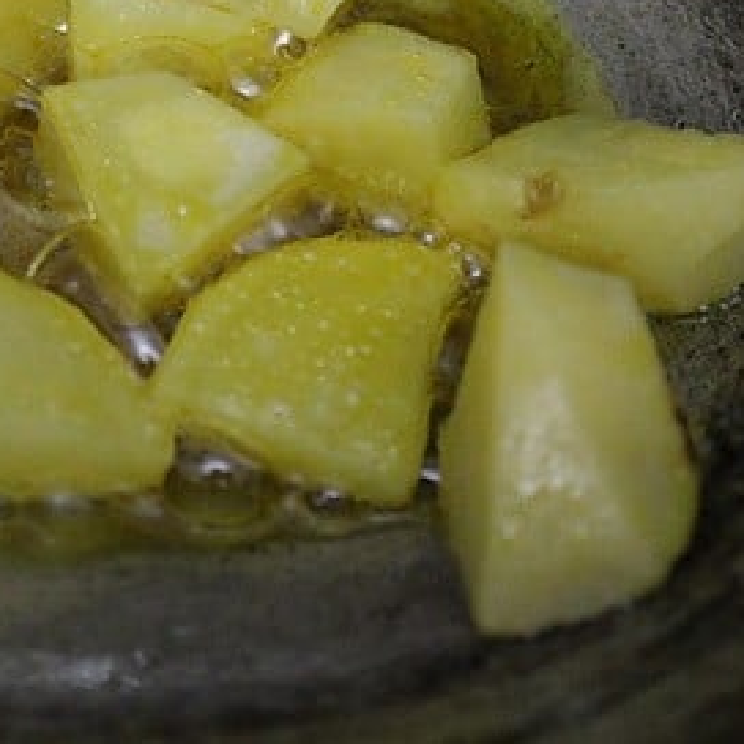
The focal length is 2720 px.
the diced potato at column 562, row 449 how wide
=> 2.5 cm
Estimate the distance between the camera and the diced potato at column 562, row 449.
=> 27.6 cm
